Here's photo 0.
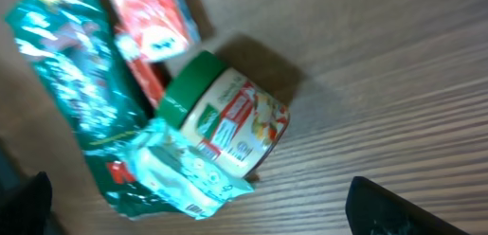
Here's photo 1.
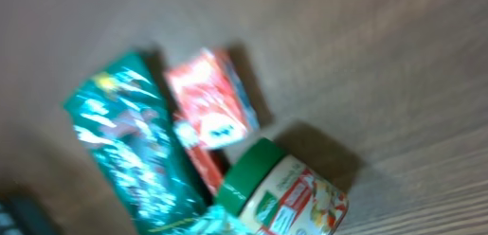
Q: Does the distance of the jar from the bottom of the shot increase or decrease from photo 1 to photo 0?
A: increase
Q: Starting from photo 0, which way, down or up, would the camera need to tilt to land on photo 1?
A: up
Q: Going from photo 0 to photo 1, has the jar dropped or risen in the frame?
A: dropped
